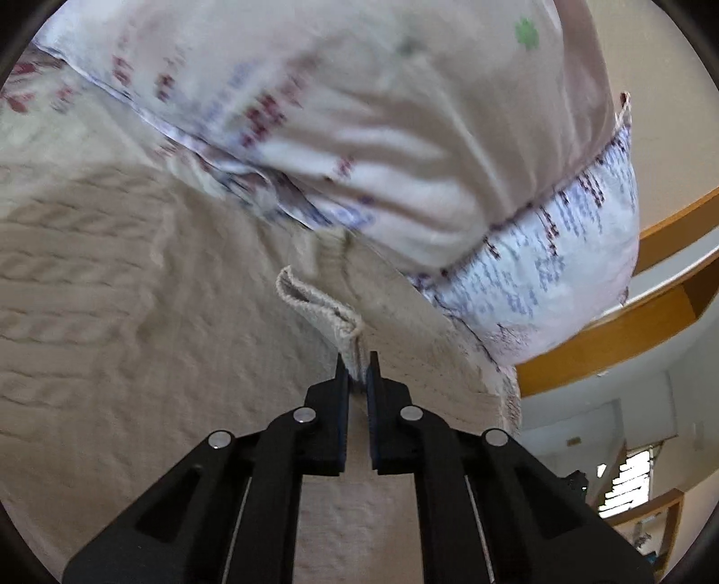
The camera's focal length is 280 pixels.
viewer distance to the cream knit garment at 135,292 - 3.5 inches.
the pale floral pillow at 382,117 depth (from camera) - 5.0 inches.
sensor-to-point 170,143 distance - 5.0 inches.
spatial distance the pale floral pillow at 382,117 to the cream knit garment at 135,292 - 5.8 inches.
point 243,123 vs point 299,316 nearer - Point 243,123.
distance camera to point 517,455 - 2.1 inches.
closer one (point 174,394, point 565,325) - Point 174,394.
